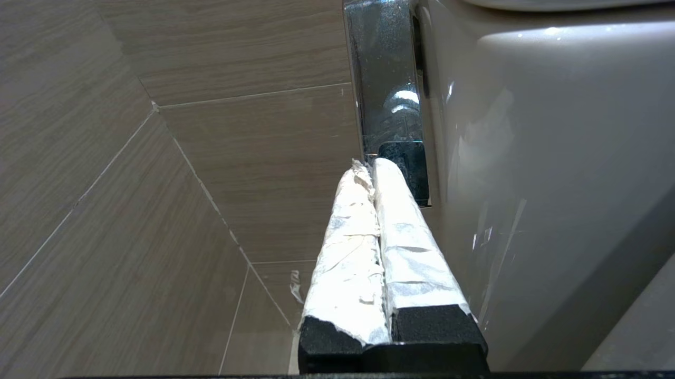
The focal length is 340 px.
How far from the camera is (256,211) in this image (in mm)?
584

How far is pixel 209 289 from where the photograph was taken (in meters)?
0.540

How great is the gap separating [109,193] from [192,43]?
20.0 centimetres

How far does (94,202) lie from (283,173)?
250mm

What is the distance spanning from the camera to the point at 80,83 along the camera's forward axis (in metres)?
0.333

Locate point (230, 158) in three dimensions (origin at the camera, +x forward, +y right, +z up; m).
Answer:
(0.512, -0.166, 0.055)

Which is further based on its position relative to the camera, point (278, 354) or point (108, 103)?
point (278, 354)

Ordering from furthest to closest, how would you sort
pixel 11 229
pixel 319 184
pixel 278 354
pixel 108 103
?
pixel 278 354 > pixel 319 184 > pixel 108 103 > pixel 11 229

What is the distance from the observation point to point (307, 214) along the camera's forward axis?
585 millimetres

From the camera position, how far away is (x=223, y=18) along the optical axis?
0.387m

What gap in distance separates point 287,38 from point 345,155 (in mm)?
180

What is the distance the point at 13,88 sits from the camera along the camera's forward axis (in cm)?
27.1

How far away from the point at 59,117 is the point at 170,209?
0.178 meters

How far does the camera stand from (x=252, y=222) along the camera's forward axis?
23.65 inches

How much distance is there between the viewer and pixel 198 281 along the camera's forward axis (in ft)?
1.675

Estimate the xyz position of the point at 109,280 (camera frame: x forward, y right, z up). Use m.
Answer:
(0.347, -0.240, -0.090)

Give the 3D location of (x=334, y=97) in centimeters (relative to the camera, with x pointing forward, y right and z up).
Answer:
(44.9, -0.7, 13.0)

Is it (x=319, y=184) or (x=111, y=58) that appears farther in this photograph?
(x=319, y=184)

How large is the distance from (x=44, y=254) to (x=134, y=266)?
10.7cm

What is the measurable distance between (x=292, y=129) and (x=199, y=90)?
132 mm

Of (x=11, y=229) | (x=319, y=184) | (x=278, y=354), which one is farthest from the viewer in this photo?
(x=278, y=354)

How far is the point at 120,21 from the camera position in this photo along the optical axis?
389mm
